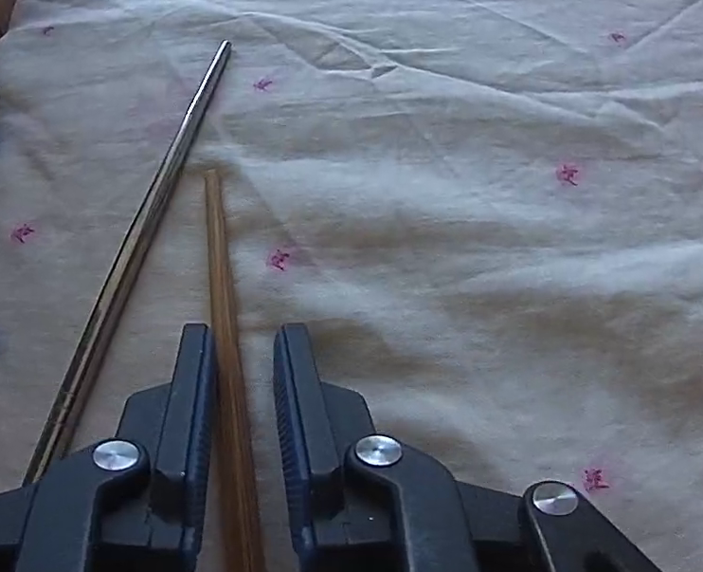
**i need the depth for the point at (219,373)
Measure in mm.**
129 mm from the camera.

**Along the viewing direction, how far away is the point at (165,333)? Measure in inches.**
5.2 in or so.

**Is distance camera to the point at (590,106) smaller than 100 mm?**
No.

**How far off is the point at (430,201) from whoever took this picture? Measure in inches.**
I'd say 5.8 in.

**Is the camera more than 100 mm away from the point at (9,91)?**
Yes.

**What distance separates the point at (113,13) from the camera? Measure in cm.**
19.1 cm, roughly.

